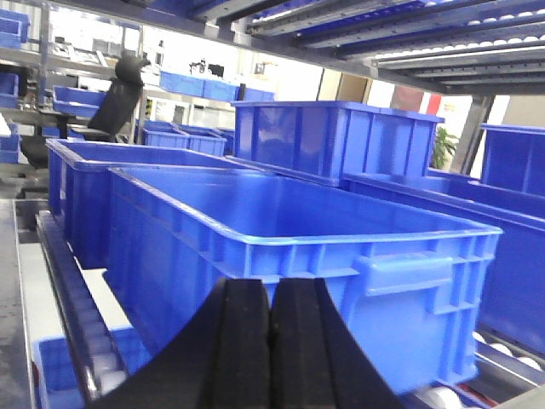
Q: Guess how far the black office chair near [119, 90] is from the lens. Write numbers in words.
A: two hundred seventy centimetres
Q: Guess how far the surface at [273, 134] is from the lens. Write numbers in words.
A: one hundred seven centimetres
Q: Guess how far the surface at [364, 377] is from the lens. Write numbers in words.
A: eight centimetres
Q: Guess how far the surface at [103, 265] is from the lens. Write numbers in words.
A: sixty-seven centimetres
